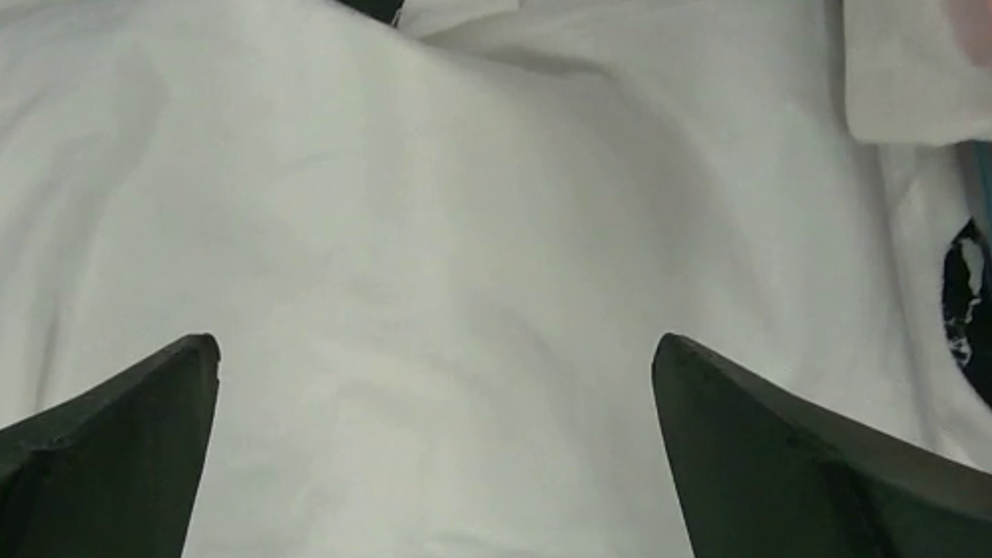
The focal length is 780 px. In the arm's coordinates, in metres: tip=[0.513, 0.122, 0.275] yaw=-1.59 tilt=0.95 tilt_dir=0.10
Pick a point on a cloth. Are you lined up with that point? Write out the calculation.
Cloth: pixel (437, 242)
Where the gripper would land if lowered vertically: (523, 322)
Gap right in the picture ≈ -0.044 m
Gap up in the picture ≈ 0.042 m
Picture right, in the arm's axes = (cos(yaw), sin(yaw)) = (cos(-1.59), sin(-1.59)) = (-0.019, -1.000)
Picture up, in the arm's axes = (-sin(yaw), cos(yaw)) = (1.000, -0.019)
Move = gap right × picture right + gap up × picture up = -0.044 × (-0.019, -1.000) + 0.042 × (1.000, -0.019) = (0.043, 0.043) m
New position = tip + move = (0.513, 0.122) + (0.043, 0.043) = (0.556, 0.165) m
Length of the move = √(0.043² + 0.043²) = 0.061 m
Lined up (within 0.02 m)? 0.061 ≥ 0.02, so no
